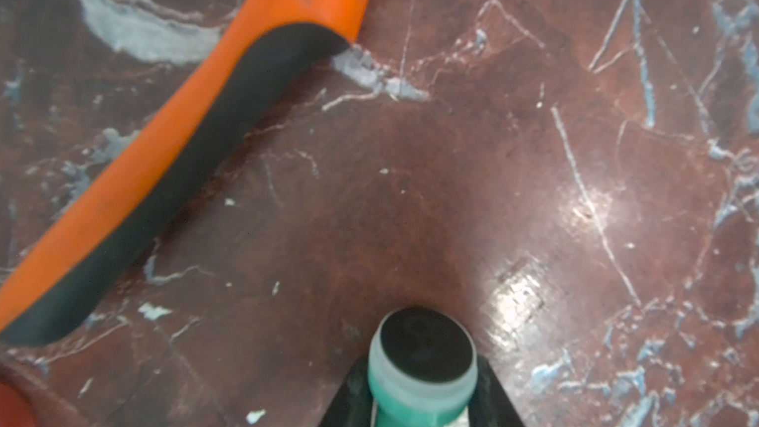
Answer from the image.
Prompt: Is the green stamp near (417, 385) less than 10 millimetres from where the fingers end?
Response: nope

